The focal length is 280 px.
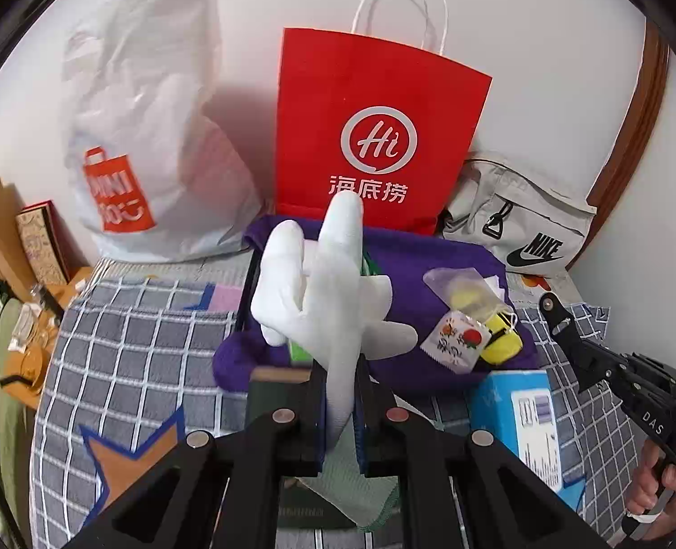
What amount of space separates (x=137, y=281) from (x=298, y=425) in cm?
32.0

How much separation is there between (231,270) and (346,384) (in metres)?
0.271

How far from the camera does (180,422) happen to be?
0.194m

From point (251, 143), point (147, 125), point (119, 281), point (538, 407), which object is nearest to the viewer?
point (147, 125)

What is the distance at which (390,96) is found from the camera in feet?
0.785

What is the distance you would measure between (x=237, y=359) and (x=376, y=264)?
21.7cm

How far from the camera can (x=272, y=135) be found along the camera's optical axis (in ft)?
1.172

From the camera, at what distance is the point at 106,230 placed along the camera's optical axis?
23.5cm

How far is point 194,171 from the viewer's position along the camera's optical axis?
0.723ft

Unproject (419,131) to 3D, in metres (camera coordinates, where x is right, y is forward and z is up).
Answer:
(0.089, 0.268, 0.160)

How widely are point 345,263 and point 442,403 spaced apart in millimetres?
225

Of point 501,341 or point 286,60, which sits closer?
point 286,60

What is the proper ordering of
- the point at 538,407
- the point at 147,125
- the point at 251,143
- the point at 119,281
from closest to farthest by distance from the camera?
the point at 147,125 → the point at 538,407 → the point at 119,281 → the point at 251,143

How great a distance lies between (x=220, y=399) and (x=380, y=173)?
0.967ft

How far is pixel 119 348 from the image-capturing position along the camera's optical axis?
0.223 meters

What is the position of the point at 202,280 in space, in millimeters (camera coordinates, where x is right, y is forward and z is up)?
(-161, 302, -6)

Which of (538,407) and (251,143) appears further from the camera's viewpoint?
(251,143)

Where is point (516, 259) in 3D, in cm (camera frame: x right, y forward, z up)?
(29.1, 38.6, 2.9)

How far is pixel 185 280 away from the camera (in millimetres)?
296

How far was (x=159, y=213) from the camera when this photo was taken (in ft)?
0.745

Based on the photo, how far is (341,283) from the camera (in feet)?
0.337

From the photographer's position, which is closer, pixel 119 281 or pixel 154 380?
pixel 154 380

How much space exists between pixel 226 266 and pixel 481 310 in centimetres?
31.1
